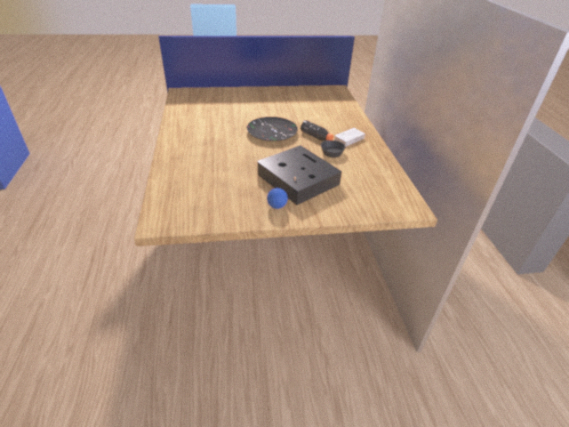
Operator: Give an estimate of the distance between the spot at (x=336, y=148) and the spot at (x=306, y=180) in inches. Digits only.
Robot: 12.5
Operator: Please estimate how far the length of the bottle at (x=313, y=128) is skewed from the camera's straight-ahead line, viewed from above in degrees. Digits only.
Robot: 48
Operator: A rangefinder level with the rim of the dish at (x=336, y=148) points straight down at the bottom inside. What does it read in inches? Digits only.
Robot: 0.9
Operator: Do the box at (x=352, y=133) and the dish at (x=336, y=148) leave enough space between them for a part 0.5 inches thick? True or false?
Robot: True
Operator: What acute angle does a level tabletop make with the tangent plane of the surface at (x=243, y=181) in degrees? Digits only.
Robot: 0
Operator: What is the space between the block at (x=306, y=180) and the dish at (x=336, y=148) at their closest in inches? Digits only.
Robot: 3.0
